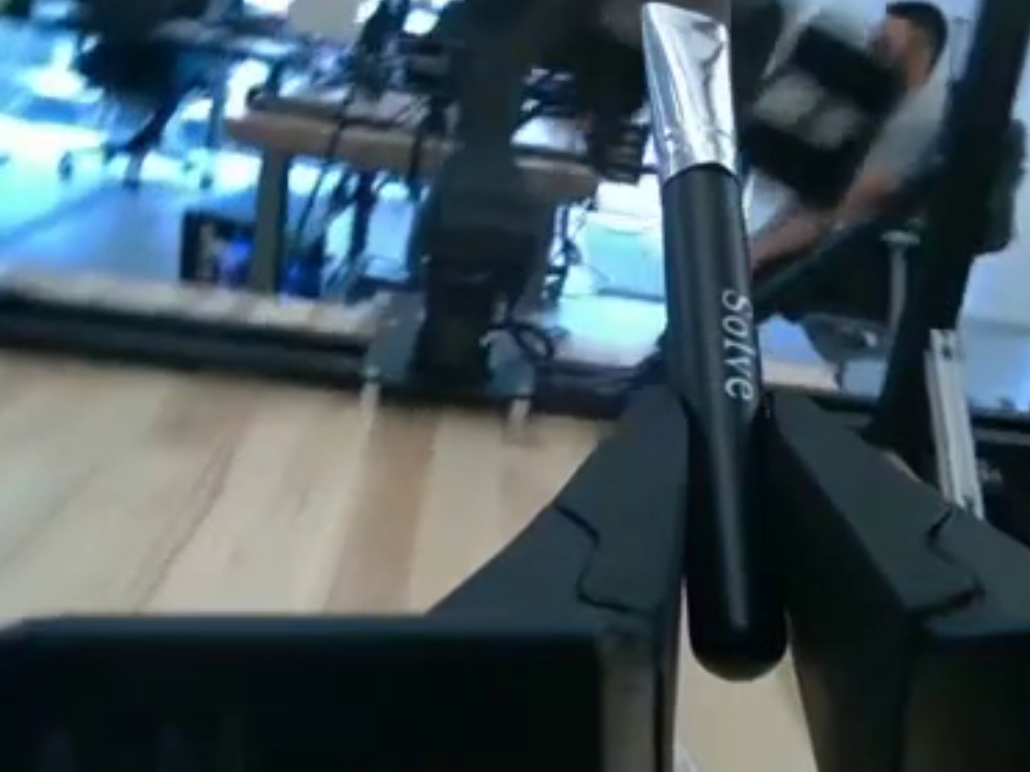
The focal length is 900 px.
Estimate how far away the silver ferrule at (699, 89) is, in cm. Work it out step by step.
Physical size: about 1.2 cm
Opposite edges: (649, 93), (729, 87)
Apparent size = sqrt((729 - 649)^2 + (93 - 87)^2) = 80 px
Distance = focal length * physical size / apparent size = 900 * 1.2 / 80 = 13.5 cm
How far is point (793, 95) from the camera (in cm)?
30.7
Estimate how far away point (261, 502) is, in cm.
49.6
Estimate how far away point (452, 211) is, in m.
0.612
